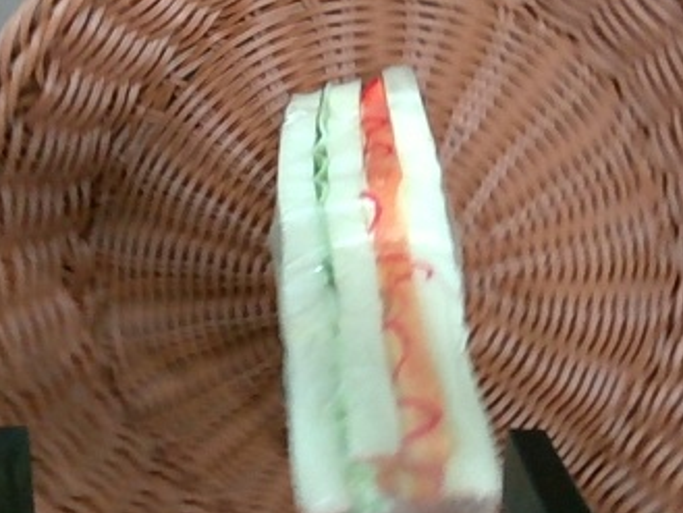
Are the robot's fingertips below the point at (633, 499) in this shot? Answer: no
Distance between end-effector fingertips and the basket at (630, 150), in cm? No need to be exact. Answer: approx. 19 centimeters
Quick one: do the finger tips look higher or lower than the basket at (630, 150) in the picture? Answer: lower
